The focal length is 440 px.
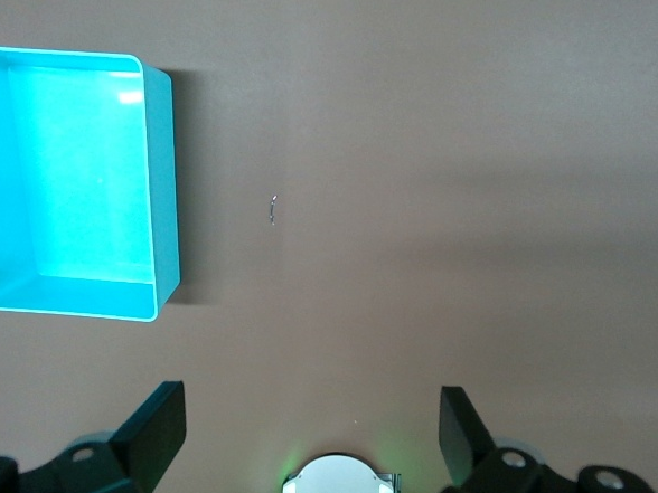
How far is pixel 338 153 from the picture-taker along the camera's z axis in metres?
0.590

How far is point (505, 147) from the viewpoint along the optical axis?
0.574 meters

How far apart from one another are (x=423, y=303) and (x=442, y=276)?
5.0 cm

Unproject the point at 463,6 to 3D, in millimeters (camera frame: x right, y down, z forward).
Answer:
(167, -298, 528)

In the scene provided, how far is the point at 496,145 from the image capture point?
57.4 cm

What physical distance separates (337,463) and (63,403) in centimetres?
47.2

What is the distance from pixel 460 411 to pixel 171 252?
0.558m

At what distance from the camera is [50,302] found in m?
0.608

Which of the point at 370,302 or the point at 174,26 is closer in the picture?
the point at 174,26

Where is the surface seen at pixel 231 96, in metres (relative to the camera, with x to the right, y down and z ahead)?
(-0.130, -0.199, 0.577)

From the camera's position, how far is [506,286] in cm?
63.1

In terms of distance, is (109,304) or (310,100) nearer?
(310,100)

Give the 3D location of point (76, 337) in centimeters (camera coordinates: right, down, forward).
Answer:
(-40.3, 14.5, 69.8)

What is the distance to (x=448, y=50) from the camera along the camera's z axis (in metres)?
0.544

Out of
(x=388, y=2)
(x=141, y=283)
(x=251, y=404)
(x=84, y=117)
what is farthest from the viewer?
(x=251, y=404)

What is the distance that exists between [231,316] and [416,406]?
331mm

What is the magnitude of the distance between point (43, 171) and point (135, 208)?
14.0 centimetres

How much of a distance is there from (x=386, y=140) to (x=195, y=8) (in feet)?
0.968

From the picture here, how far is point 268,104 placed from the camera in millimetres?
577

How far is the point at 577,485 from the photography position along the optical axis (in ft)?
0.317

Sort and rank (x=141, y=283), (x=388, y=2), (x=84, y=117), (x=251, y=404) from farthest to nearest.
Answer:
(x=251, y=404)
(x=141, y=283)
(x=84, y=117)
(x=388, y=2)

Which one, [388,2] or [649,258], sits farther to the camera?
[649,258]

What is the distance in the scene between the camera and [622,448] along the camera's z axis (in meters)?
0.700
